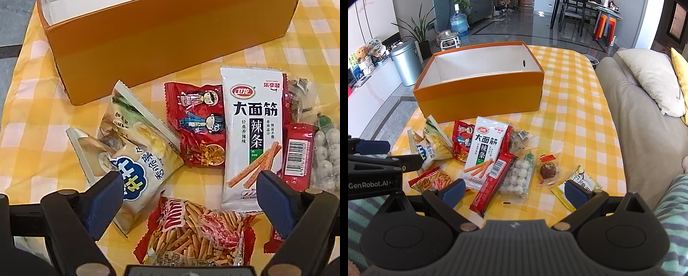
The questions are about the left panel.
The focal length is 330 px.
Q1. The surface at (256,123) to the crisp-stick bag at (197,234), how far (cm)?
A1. Around 11.8 centimetres.

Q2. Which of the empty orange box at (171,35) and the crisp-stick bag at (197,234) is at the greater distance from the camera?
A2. The empty orange box sits farther back.

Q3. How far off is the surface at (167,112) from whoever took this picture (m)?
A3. The camera is 0.304 metres from the surface at (167,112).

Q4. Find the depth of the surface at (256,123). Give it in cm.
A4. It's roughly 28.9 centimetres from the lens.

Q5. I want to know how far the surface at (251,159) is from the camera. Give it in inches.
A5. It's 11.3 inches away.

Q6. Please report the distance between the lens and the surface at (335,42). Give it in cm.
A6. I'd estimate 39.7 centimetres.

